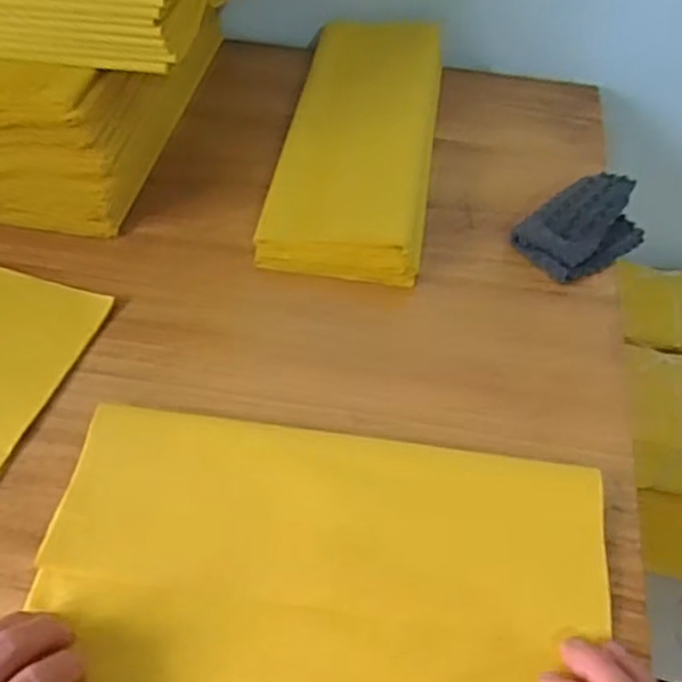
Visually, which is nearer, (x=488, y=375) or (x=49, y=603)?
(x=49, y=603)

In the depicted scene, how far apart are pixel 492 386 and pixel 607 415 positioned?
7.8 centimetres

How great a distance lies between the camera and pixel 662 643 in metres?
0.84

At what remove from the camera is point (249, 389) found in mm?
503

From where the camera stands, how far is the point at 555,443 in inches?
18.47

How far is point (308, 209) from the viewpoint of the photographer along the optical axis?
0.56 m

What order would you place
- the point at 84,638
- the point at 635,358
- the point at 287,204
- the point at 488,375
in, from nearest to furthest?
the point at 84,638, the point at 488,375, the point at 287,204, the point at 635,358

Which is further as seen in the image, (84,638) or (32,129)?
(32,129)

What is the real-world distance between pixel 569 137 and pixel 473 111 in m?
0.10

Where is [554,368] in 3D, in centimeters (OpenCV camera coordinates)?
(15.0, 2.0, 50.6)

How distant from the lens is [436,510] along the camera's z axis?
0.43 meters

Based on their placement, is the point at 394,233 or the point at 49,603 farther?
the point at 394,233

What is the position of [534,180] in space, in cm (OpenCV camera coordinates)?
(17.1, -14.2, 63.9)

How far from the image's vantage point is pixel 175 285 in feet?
1.82

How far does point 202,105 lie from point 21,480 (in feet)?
1.35

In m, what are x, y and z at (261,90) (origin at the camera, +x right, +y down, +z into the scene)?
(-0.080, -0.254, 0.733)

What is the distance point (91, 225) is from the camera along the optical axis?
578mm

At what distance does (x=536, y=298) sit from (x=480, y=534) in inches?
8.04

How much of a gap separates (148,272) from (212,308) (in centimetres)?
6.3

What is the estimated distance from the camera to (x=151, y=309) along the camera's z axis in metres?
0.54

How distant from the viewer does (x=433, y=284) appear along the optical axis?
1.847 feet

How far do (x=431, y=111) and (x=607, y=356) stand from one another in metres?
0.29

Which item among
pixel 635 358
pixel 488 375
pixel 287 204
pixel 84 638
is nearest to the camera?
pixel 84 638
